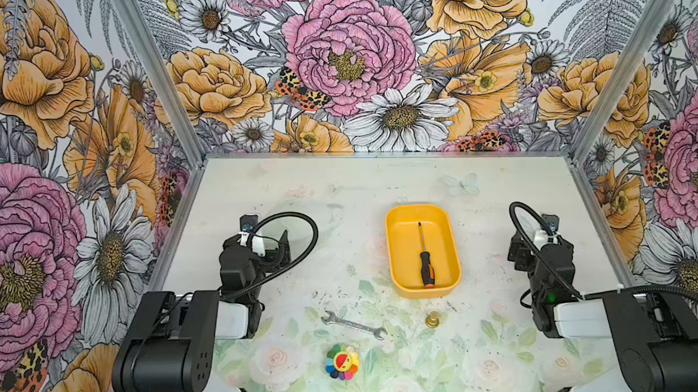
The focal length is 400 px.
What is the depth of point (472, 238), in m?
1.055
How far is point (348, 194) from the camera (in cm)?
114.1
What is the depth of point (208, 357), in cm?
49.8
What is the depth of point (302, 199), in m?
1.135
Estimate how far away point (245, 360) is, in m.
0.853
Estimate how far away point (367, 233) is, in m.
1.060
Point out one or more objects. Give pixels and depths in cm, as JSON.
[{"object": "orange black handled screwdriver", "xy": [428, 275], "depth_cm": 94.7}, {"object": "yellow plastic bin", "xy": [439, 234], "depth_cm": 105.6}, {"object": "rainbow flower toy", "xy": [341, 358], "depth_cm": 83.6}, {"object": "silver metal wrench", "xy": [332, 319], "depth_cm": 90.3}]
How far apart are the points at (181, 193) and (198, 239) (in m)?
0.229
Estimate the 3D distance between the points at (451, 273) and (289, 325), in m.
0.400
